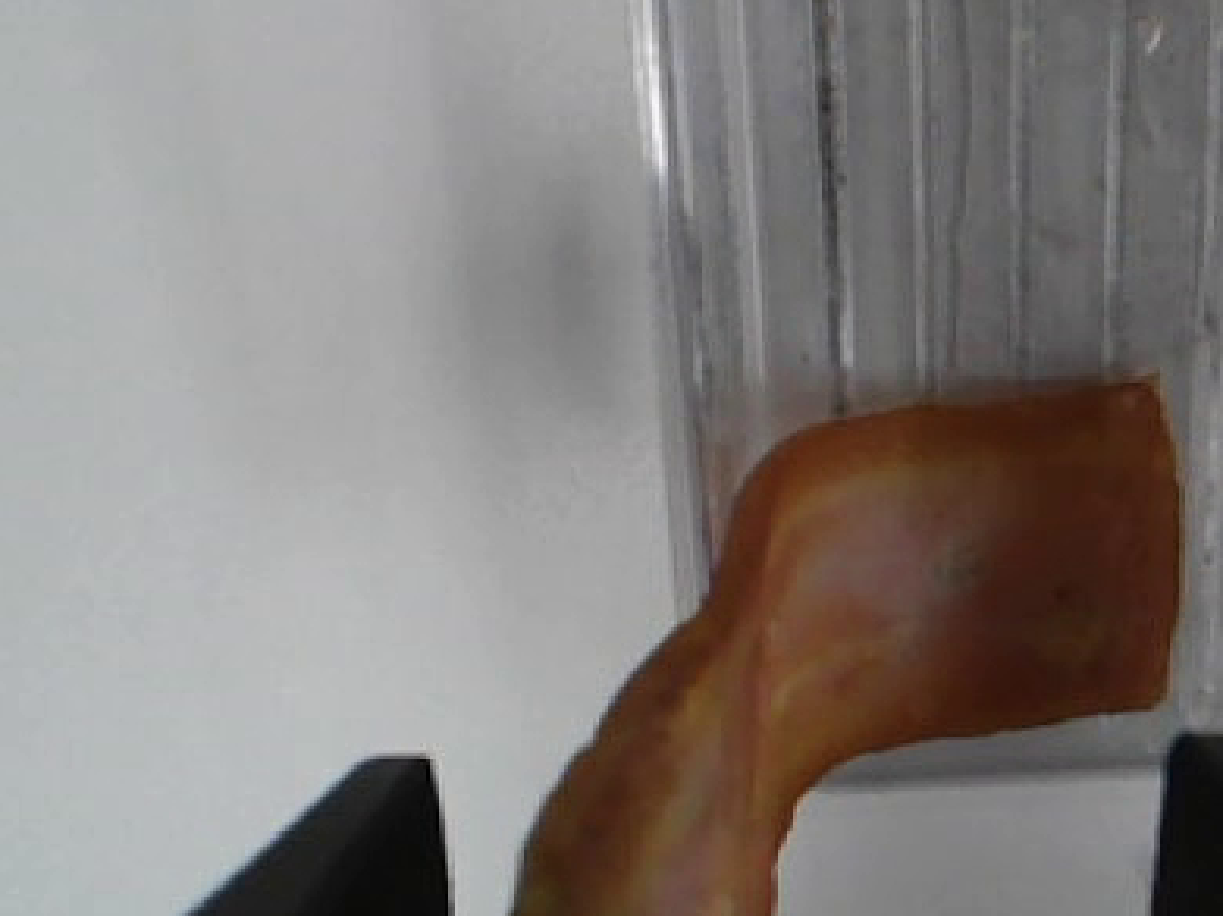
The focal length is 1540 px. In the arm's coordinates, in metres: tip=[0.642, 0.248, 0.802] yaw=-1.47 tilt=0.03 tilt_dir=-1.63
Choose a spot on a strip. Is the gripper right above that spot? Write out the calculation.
Strip: at (876, 628)
Spot straight below the gripper: (777, 668)
Gap right in the image ≈ 0.013 m
Gap up in the image ≈ -0.013 m (measured parallel to the ground, though from here the point appears above the landing spot)
Image right, in the arm's axes = (cos(yaw), sin(yaw)) = (cos(-1.47), sin(-1.47)) = (0.101, -0.995)
Image up, in the arm's axes = (-sin(yaw), cos(yaw)) = (0.995, 0.101)
Move = gap right × image right + gap up × image up = 0.013 × (0.101, -0.995) + (-0.013) × (0.995, 0.101) = (-0.012, -0.014) m
New position = tip + move = (0.642, 0.248) + (-0.012, -0.014) = (0.630, 0.234) m
Length of the move = √((-0.012)² + (-0.014)²) = 0.018 m
Lined up (within 0.02 m)? 0.018 < 0.02, so yes
